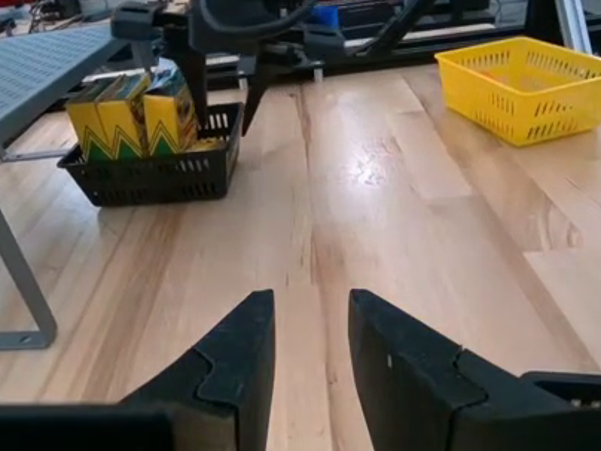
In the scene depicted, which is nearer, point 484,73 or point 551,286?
point 551,286

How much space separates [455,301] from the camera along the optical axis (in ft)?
0.988

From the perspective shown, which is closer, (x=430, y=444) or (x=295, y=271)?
(x=430, y=444)

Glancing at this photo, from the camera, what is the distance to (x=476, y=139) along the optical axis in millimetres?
483

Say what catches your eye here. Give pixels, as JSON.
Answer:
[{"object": "black mesh tray", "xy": [159, 171]}]

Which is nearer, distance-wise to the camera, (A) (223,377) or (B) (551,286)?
(A) (223,377)

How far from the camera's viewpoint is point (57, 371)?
11.08 inches

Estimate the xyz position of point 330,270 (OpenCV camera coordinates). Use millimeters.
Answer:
(21, 31, 337)

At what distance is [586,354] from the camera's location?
25.9 cm

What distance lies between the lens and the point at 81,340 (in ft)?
0.989

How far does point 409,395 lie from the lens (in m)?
0.072

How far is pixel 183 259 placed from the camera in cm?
36.4

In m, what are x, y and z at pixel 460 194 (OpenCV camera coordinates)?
(0.130, -0.025, 0.403)

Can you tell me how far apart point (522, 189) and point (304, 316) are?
0.218m

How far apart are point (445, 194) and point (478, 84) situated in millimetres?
147

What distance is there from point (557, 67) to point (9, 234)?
53.2cm

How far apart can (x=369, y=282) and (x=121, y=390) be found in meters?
0.168

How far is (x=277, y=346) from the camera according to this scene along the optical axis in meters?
0.283
